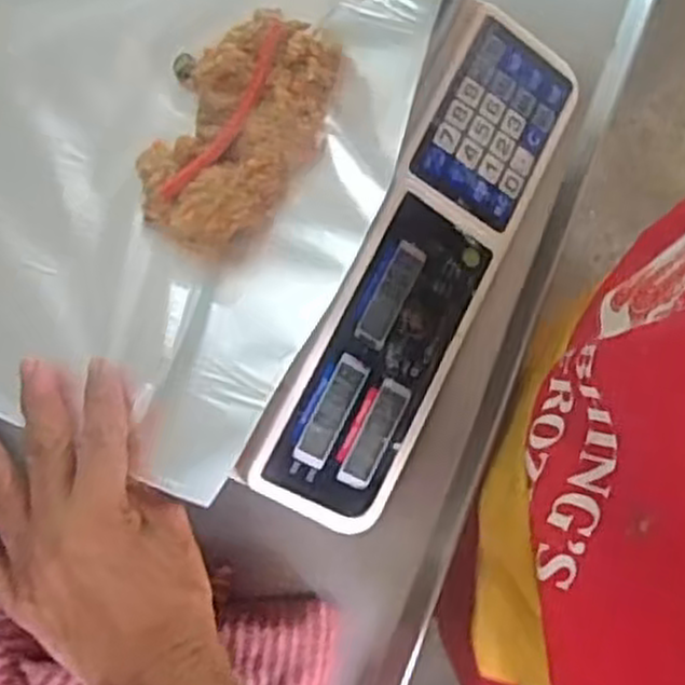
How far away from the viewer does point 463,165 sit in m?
0.506

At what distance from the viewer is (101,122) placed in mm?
480

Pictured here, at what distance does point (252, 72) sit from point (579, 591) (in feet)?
1.039

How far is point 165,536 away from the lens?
0.417m

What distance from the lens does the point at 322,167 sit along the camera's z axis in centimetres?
47.1

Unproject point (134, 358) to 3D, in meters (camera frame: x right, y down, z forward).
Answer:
(-0.110, 0.007, 0.457)

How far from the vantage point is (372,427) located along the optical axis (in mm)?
502

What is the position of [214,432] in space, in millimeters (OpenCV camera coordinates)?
(-61, 41, 415)

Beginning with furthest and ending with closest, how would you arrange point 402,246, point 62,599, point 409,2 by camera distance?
1. point 402,246
2. point 409,2
3. point 62,599

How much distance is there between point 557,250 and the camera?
0.599 meters

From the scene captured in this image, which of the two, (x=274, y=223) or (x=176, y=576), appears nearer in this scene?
(x=176, y=576)

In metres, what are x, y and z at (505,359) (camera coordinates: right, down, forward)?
(0.116, 0.010, 0.598)

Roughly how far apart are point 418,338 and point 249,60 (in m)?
0.188

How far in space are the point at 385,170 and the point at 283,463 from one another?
17.0cm

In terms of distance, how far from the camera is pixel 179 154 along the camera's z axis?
0.461 metres

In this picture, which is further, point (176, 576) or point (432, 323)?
point (432, 323)

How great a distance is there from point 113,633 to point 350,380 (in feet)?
0.575

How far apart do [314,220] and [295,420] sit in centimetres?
11.1

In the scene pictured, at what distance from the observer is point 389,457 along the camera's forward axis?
1.673 feet

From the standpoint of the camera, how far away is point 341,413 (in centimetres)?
48.9

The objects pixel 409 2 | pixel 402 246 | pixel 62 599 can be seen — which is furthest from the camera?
pixel 402 246

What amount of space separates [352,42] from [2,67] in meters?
0.200

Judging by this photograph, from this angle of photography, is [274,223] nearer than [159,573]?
No
